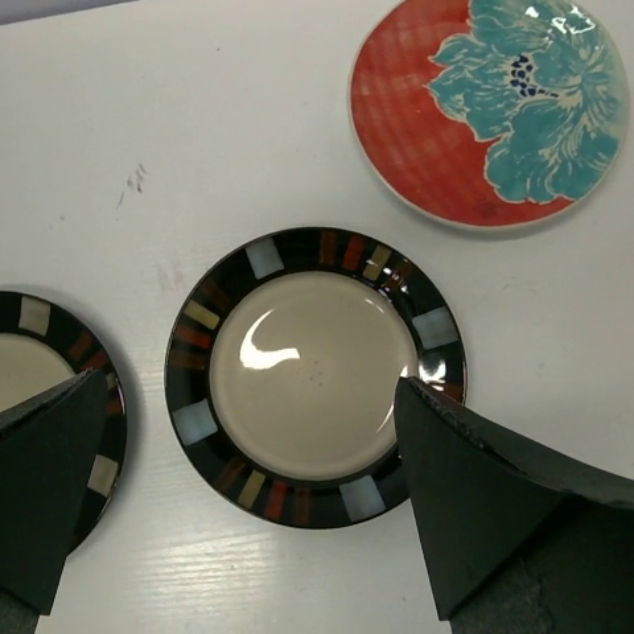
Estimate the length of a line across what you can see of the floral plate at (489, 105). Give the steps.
True size ≈ 21.1 cm
Opposite edges: (352, 113), (628, 113)
Apparent size = 628 - 352 = 276 px
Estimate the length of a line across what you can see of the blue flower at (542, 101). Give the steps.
True size ≈ 14.2 cm
Opposite edges: (436, 101), (626, 101)
Apparent size = 626 - 436 = 190 px
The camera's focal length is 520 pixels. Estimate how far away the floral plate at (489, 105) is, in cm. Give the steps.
Distance from the camera = focal length · true size / apparent size = 520 · 21.1 / 276 = 39.8 cm
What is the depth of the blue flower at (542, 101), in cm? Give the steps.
Distance from the camera = focal length · true size / apparent size = 520 · 14.2 / 190 = 38.9 cm
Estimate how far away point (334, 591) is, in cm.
38.3
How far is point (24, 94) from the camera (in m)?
0.462
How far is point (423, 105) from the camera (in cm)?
42.3
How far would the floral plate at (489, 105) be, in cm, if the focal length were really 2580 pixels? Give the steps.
Distance from the camera = focal length · true size / apparent size = 2580 · 21.1 / 276 = 197.2 cm
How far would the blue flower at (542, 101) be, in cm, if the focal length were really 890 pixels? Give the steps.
Distance from the camera = focal length · true size / apparent size = 890 · 14.2 / 190 = 66.5 cm
